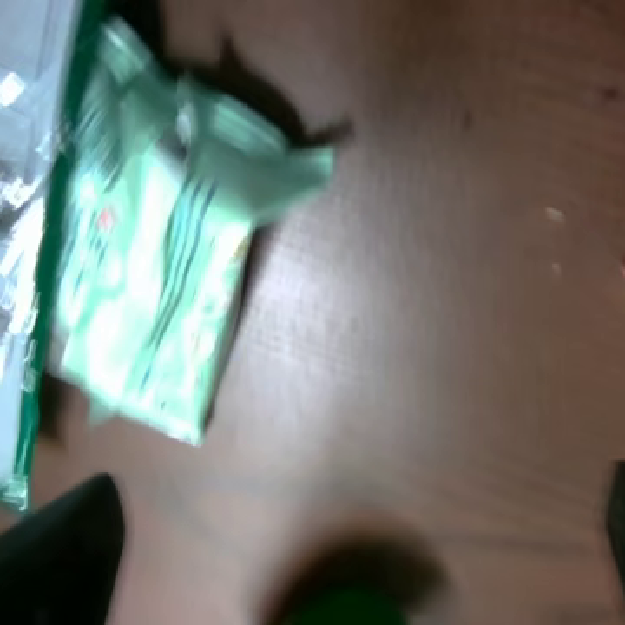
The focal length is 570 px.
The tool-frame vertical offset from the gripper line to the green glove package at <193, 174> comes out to 4.3 cm up.
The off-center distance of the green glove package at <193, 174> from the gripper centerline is 4.1 cm to the left.
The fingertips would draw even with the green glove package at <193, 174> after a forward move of 7.2 cm.
